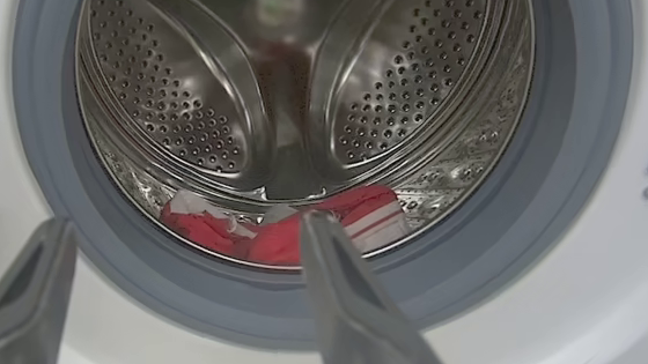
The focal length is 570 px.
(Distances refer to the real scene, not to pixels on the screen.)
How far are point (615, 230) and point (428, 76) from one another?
400mm

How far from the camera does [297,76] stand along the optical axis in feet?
2.371

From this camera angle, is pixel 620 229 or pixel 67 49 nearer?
pixel 67 49

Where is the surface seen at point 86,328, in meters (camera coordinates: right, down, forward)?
(-0.174, 0.109, 0.393)

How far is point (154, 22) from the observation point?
664mm

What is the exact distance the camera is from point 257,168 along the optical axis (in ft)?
2.532

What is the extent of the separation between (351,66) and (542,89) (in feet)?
1.227

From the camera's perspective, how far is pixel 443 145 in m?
0.752

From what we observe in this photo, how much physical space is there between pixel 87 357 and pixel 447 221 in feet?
0.938

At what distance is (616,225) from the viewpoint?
0.386 m

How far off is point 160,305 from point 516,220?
23.7cm

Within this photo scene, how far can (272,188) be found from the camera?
784 mm

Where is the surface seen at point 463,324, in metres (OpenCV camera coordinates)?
(0.091, 0.097, 0.414)

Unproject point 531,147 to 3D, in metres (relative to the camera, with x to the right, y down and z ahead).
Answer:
(0.124, -0.021, 0.388)

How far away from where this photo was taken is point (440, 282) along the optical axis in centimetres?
40.0

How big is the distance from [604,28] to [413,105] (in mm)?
436

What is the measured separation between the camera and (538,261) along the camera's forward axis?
1.304 feet

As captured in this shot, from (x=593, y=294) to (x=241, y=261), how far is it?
252mm

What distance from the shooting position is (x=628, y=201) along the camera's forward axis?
1.244ft

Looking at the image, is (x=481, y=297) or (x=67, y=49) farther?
(x=481, y=297)
